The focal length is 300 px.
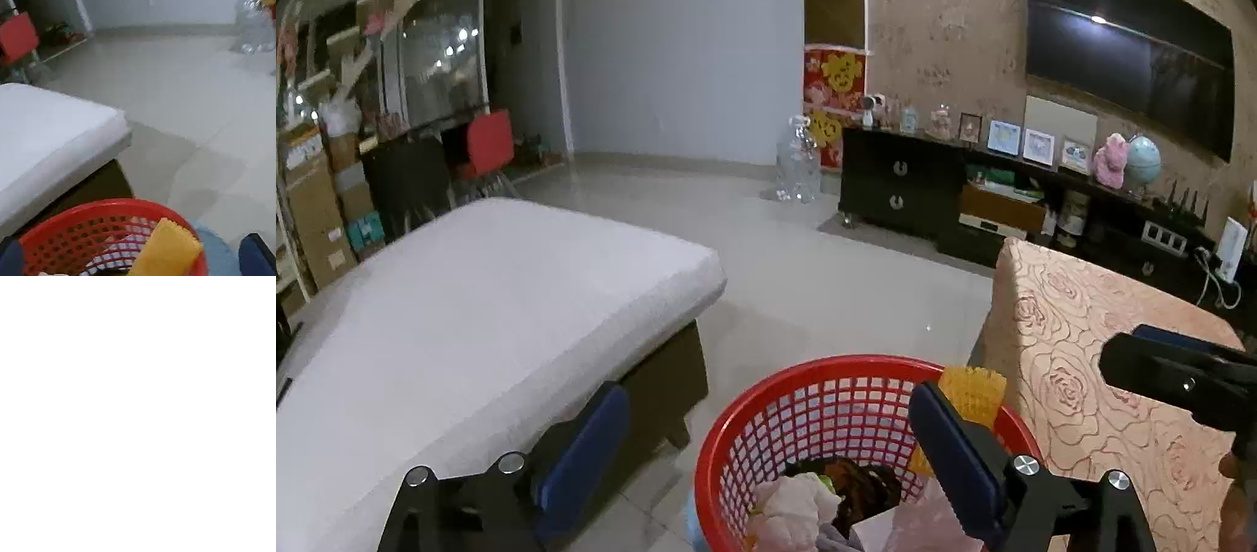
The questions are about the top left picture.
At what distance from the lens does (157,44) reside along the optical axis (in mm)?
2407

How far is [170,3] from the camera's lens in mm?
2404

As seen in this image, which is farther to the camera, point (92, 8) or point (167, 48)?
point (92, 8)

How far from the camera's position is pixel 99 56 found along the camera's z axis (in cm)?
271.9

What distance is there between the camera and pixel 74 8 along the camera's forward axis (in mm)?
3560

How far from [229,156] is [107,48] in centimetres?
215.5

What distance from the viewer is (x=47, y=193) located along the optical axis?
20.34 inches

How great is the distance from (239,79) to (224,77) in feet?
0.34

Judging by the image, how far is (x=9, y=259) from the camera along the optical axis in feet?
0.32

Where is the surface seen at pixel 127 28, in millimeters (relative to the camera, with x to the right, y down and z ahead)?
(-110, -1184, 3069)

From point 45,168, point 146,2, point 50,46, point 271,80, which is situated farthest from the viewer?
point 50,46

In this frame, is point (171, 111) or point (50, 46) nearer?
point (171, 111)

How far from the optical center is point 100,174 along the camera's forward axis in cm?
60.5

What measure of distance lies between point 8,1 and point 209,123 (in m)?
2.97

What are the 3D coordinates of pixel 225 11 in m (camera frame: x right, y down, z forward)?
(0.651, -0.945, 2.017)

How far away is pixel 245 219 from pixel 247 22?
132.2 cm

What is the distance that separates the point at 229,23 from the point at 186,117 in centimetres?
116.8

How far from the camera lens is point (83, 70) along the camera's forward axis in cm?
252.0

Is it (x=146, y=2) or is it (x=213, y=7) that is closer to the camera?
(x=213, y=7)

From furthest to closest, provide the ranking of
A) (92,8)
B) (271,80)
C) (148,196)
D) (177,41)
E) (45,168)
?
(92,8), (177,41), (271,80), (148,196), (45,168)

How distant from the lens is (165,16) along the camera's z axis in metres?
2.55

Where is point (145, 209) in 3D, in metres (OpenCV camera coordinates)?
(0.007, 0.071, 0.290)

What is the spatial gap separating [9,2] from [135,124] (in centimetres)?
266.0
